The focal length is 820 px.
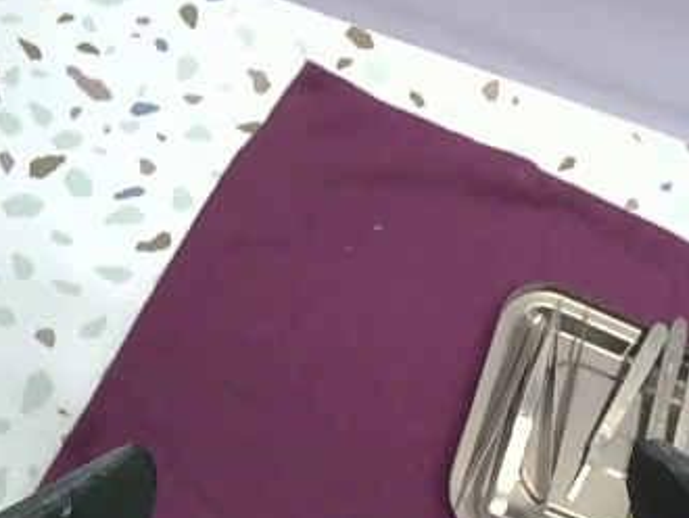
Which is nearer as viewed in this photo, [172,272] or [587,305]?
[172,272]

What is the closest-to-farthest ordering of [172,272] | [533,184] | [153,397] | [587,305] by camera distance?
[153,397] < [172,272] < [587,305] < [533,184]

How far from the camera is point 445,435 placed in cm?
43.0

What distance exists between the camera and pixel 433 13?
55.5 centimetres

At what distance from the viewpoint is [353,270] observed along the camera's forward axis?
1.538 feet

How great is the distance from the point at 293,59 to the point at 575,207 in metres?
0.203

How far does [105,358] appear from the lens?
42.1cm

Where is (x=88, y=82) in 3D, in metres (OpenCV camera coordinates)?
(-0.146, -0.101, 0.497)

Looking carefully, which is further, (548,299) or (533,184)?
(533,184)

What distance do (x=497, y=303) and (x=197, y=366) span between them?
0.174 metres

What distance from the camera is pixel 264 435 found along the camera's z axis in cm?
41.4

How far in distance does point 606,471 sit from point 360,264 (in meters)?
0.181

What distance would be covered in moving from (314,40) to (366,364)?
0.737 ft

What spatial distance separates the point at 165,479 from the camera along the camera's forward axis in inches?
15.60

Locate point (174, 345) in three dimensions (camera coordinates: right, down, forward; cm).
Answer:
(-8.7, 4.5, 42.9)

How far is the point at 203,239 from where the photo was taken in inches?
18.14

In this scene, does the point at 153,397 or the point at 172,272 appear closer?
the point at 153,397

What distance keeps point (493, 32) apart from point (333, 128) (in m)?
0.136

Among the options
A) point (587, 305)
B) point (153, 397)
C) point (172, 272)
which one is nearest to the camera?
point (153, 397)

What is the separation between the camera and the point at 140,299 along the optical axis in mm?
439

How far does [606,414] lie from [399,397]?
0.397 feet

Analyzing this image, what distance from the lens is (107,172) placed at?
0.471 meters

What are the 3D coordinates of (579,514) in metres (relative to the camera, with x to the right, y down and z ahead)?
(0.126, 0.137, 0.417)
